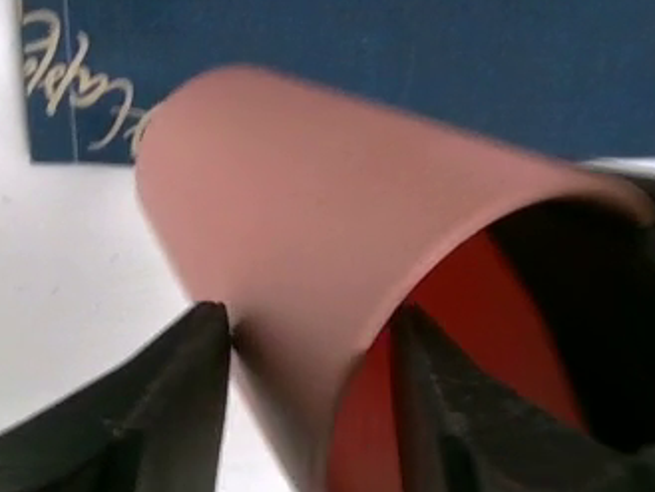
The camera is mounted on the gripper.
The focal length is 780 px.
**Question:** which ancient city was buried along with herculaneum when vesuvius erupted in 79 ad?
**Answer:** pompeii was buried in that eruption.

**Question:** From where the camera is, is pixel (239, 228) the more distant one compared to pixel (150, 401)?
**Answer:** yes

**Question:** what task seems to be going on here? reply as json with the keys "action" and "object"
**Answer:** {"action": "picking up or moving", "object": "pink curved cup-like item"}

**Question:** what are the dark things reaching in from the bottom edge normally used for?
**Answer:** they're normally used for grabbing and holding objects.

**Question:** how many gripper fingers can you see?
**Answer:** two fingers

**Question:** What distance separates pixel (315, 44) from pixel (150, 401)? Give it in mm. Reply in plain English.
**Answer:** Estimated: 263 mm.

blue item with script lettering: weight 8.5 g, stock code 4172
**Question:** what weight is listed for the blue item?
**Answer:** the blue item's weight is listed as 8.5 g.

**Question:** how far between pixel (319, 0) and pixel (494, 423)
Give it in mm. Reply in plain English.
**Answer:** Somewhere around 272 mm.

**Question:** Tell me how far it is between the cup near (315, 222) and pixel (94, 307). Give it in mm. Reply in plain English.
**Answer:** It's about 236 mm.

